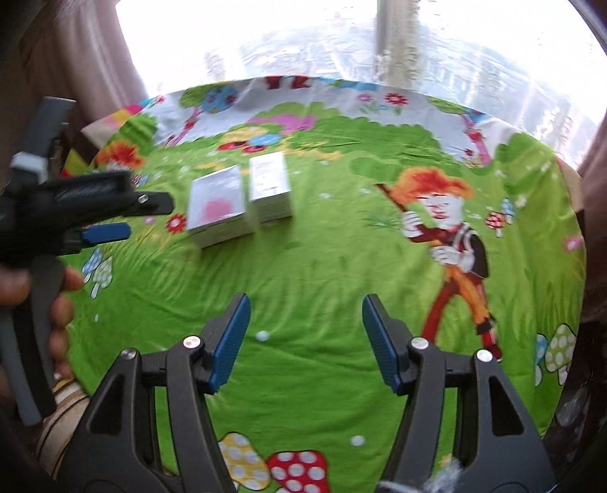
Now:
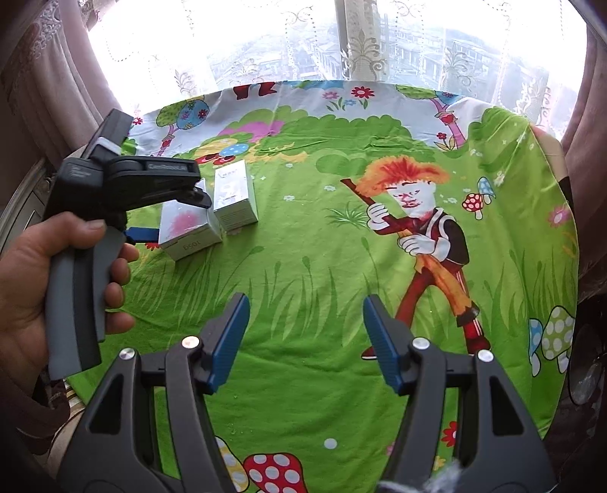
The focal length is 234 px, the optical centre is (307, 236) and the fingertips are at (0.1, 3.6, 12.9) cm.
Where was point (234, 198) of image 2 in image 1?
[275, 190]
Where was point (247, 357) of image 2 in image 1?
[280, 354]
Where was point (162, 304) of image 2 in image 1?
[184, 292]
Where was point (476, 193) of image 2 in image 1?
[498, 212]
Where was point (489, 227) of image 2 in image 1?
[508, 246]
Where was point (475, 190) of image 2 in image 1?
[497, 209]
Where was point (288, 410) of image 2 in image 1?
[318, 408]
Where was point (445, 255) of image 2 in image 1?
[469, 267]
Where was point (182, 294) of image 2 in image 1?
[208, 283]
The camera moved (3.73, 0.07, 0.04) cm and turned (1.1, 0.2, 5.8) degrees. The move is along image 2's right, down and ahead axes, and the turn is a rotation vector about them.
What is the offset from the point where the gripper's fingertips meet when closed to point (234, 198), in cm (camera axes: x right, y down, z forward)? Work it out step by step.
In image 1: (275, 190)
Lens distortion: too large to triangulate
Depth by eye ≈ 23.6 cm
Right of the camera ≈ -7.7 cm
Down from the camera ≈ -3.9 cm
From the fingertips = (right, down, depth) − fingertips = (-7.7, -3.9, 23.6) − (0.1, 3.6, 12.9) = (-7.8, -7.5, 10.7) cm
Is that point where the fingertips would close? no
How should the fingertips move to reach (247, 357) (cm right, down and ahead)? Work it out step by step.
In image 1: (280, 354)
Lens distortion: too large to triangulate
Depth by eye ≈ 17.3 cm
Right of the camera ≈ -5.0 cm
Down from the camera ≈ 10.3 cm
From the fingertips = (right, down, depth) − fingertips = (-5.0, 10.3, 17.3) − (0.1, 3.6, 12.9) = (-5.1, 6.7, 4.4) cm
Is that point where the fingertips would close? no
